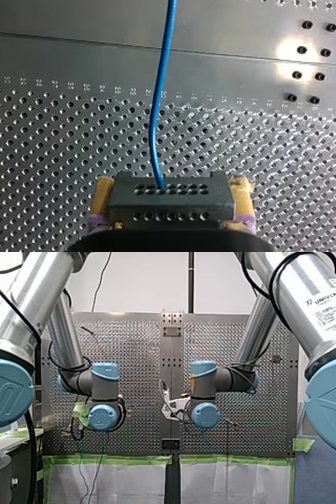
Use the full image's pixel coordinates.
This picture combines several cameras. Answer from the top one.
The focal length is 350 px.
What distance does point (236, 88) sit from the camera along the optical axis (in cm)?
45.5

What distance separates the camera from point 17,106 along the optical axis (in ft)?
1.515

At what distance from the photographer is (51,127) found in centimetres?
46.5

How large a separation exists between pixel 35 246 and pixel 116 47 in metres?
0.316

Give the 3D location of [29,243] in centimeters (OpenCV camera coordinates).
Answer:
(-20.6, 17.4, 51.0)

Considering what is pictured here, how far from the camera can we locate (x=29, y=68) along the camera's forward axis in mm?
445

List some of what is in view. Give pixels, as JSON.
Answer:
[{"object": "blue cable", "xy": [157, 106]}, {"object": "dark grey connector", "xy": [171, 198]}]

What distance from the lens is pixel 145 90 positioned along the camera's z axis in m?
0.454

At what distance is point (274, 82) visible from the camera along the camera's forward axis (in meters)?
0.454

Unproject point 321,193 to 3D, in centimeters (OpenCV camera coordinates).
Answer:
(22.2, 9.8, 49.8)

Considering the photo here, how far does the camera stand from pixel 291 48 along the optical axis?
442mm

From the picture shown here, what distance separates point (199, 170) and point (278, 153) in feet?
0.369

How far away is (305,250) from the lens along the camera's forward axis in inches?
20.58

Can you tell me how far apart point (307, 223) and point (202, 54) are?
0.296m

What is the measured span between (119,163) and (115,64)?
0.135 metres
